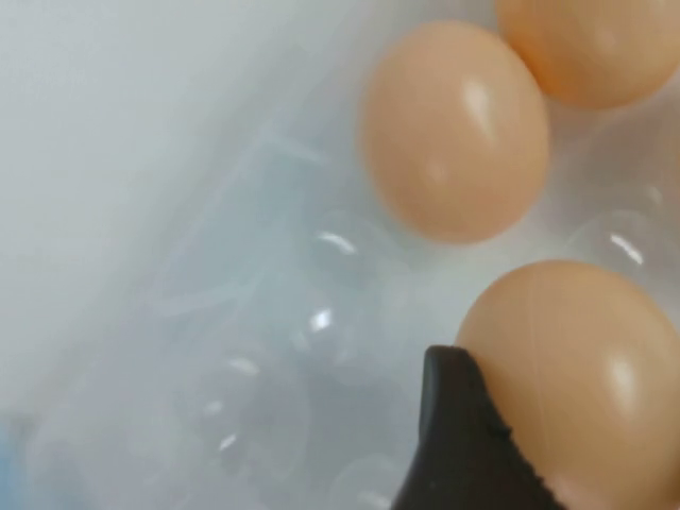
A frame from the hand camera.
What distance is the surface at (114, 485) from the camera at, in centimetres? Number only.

23.8

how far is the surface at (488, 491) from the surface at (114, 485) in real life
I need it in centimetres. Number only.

20.5

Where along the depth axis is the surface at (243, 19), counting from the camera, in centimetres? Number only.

20.8

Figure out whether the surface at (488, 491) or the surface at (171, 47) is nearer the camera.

surface at (488, 491)

